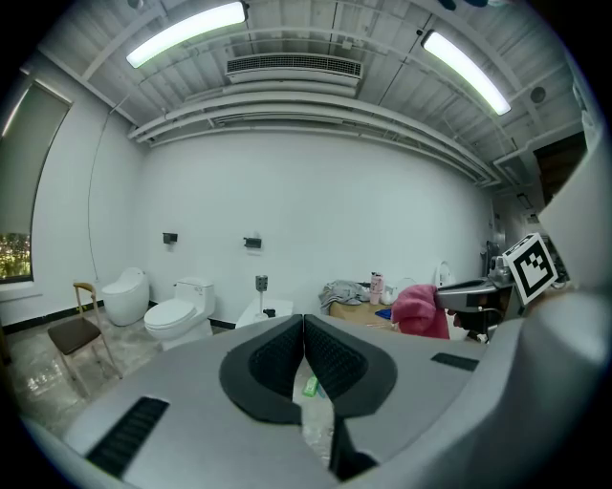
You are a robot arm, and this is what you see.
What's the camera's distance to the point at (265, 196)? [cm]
That's 150.4 centimetres.
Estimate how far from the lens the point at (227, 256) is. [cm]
Depth: 149.5 centimetres.
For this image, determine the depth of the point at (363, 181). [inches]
Estimated at 60.5 inches.
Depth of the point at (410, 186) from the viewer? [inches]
It's about 61.4 inches away.
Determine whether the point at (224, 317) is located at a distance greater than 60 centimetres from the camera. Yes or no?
yes
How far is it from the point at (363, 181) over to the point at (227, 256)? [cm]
approx 178.2 centimetres
